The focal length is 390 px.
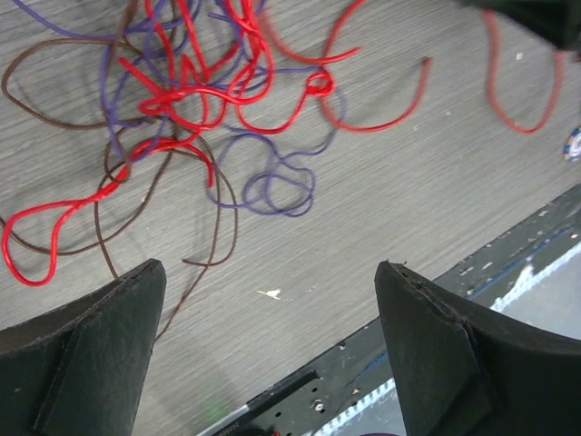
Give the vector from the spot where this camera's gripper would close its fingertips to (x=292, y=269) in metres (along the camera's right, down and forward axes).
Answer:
(0.008, 0.021, 0.154)

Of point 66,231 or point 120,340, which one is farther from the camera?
point 66,231

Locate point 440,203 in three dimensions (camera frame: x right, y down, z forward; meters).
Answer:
(0.135, -0.013, 0.356)

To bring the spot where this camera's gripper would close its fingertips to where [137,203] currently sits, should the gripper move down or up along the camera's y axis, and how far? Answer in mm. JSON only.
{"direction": "up", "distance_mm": 27}

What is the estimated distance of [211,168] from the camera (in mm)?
234

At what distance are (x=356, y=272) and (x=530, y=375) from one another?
281 mm

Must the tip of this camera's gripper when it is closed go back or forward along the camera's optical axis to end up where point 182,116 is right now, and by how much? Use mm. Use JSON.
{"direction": "forward", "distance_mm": 64}

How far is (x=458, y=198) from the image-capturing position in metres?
0.366

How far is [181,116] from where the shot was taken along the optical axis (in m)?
0.214

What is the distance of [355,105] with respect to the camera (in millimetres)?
267

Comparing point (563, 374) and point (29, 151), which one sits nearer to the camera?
point (563, 374)

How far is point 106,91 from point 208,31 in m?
0.060

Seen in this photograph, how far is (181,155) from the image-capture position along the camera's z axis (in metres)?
0.223

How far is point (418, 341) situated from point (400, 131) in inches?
8.59

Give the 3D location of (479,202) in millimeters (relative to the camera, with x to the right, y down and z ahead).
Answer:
(185, -15, 385)

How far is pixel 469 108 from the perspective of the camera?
32.2cm

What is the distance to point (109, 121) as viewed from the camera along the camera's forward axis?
7.78 inches

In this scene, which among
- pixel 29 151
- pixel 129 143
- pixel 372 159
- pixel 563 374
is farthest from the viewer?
pixel 372 159

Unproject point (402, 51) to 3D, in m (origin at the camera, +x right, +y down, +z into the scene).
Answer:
(0.076, -0.113, 0.266)

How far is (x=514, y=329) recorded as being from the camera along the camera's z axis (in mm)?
81

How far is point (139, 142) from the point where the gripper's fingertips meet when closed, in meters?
0.113

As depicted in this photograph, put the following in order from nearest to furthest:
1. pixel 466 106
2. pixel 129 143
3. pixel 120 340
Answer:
pixel 120 340 → pixel 129 143 → pixel 466 106

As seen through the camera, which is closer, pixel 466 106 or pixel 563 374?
pixel 563 374

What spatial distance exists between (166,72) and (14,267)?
0.131m

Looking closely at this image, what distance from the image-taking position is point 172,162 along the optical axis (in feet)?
0.730

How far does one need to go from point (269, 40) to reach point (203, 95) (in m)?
0.049

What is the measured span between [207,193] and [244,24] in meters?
0.098
